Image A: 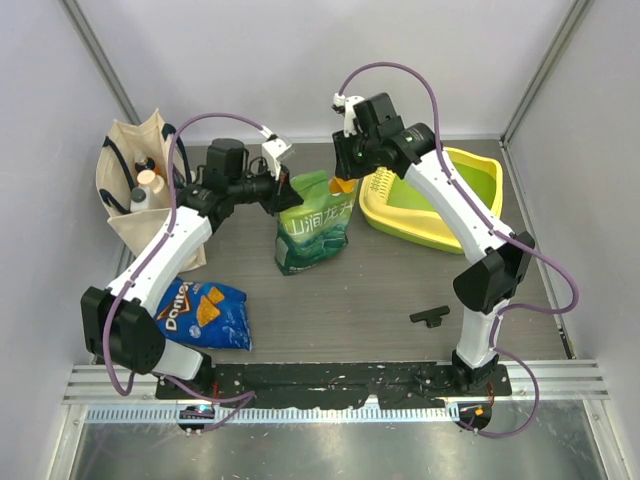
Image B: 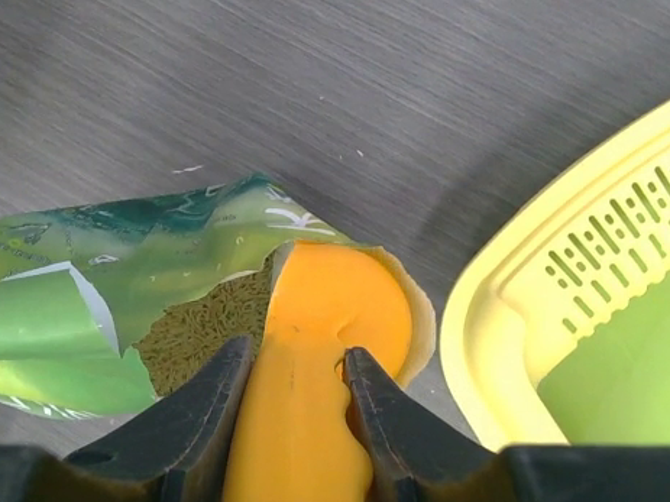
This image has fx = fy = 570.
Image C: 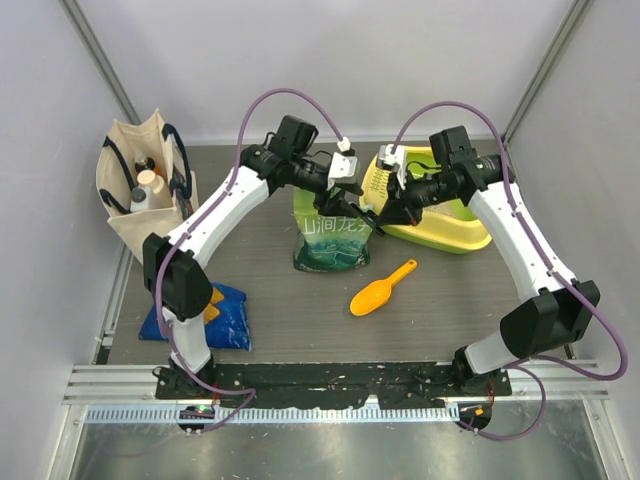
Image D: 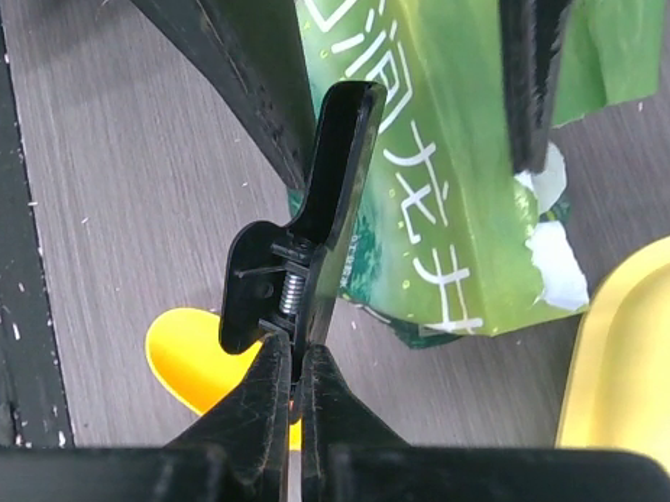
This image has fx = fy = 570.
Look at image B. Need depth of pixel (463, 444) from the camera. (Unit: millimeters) 81mm
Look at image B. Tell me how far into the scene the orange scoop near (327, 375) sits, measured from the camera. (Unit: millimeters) 122mm
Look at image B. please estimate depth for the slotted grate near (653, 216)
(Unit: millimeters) 298mm
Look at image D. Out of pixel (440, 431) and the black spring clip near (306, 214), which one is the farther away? pixel (440, 431)
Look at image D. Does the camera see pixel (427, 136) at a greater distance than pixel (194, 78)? nope
